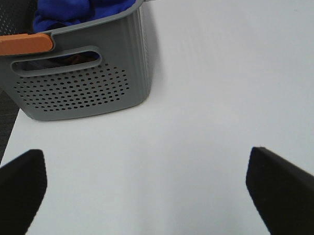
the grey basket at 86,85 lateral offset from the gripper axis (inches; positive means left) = 3.5
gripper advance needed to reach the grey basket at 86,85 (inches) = 10.8
